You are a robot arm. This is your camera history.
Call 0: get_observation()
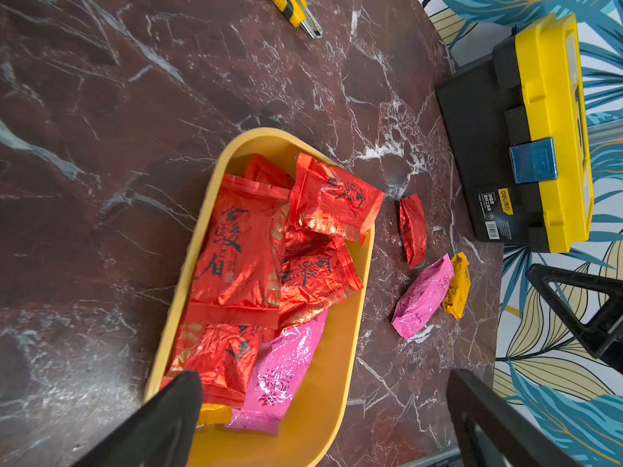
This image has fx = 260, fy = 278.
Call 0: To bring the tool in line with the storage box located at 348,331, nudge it right.
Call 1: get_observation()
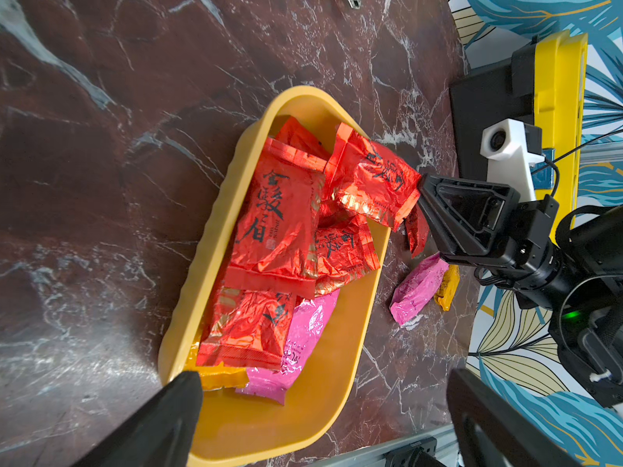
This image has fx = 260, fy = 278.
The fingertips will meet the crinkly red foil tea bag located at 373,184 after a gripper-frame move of 2 inches right, 1 inch up and 6 inches forward.
